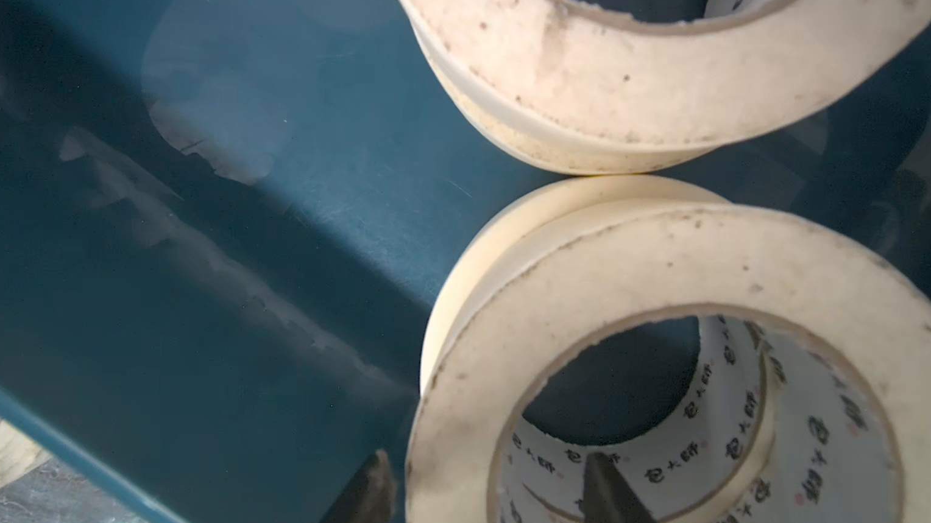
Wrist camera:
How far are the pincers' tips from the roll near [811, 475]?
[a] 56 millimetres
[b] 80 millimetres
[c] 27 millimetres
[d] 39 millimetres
[b] 80 millimetres
